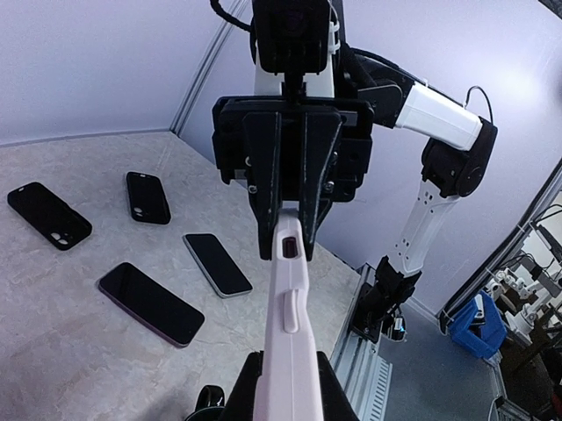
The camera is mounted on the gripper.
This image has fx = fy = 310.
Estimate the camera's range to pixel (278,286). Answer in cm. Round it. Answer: Roughly 10 centimetres.
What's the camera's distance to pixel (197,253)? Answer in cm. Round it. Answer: 52 centimetres or so.
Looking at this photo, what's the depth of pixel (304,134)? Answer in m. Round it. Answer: The camera is 0.16 metres from pixel (304,134).
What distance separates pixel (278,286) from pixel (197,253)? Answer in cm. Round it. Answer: It's about 44 centimetres.
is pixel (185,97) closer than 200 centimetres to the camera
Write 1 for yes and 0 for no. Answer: 1
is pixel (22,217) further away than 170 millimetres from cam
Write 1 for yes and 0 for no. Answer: 1
